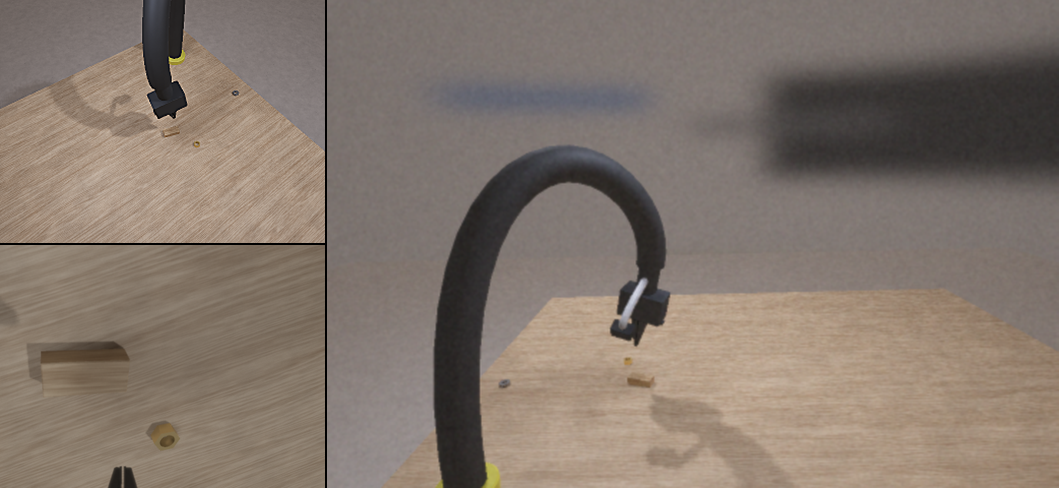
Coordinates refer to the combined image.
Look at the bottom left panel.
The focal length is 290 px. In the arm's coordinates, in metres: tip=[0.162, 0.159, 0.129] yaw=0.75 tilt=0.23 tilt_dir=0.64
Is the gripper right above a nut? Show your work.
Nut: pixel (167, 440)
Spot straight below the gripper: (96, 376)
Gap right in the picture ≈ 0.058 m
Gap up in the picture ≈ -0.080 m
Picture right, in the arm's axes = (cos(yaw), sin(yaw)) = (cos(0.75), sin(0.75)) = (0.732, 0.682)
Picture up, in the arm's axes = (-sin(yaw), cos(yaw)) = (-0.682, 0.732)
Move = gap right × picture right + gap up × picture up = 0.058 × (0.732, 0.682) + (-0.080) × (-0.682, 0.732) = (0.097, -0.019) m
New position = tip + move = (0.162, 0.159) + (0.097, -0.019) = (0.259, 0.140) m
Length of the move = √(0.097² + (-0.019)²) = 0.099 m
Lined up (within 0.02 m)? 0.099 ≥ 0.02, so no
